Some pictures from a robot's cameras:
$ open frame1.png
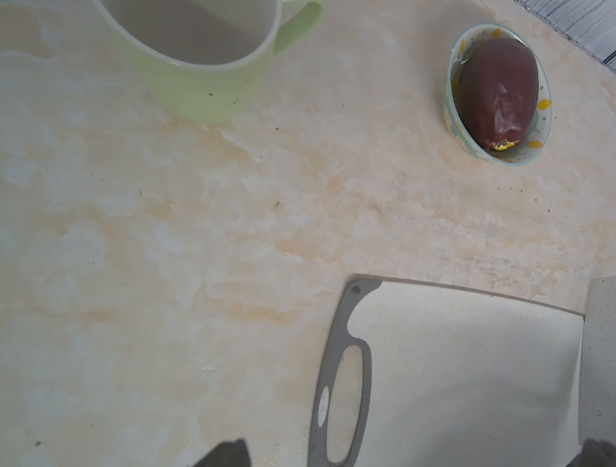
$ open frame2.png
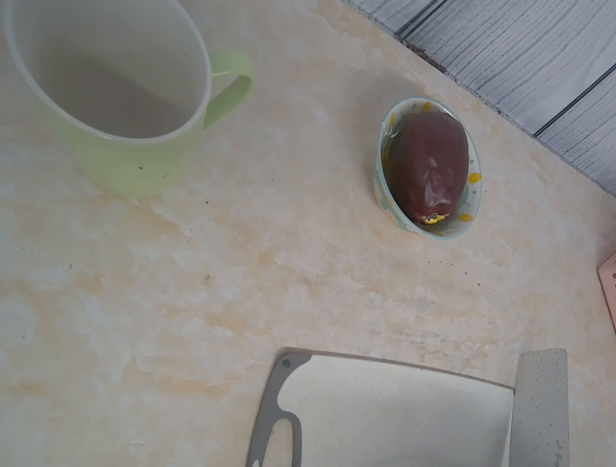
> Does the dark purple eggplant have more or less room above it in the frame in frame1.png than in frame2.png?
Less
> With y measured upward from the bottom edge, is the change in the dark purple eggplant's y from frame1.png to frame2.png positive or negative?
Negative
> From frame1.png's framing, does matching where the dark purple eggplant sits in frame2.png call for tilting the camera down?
No
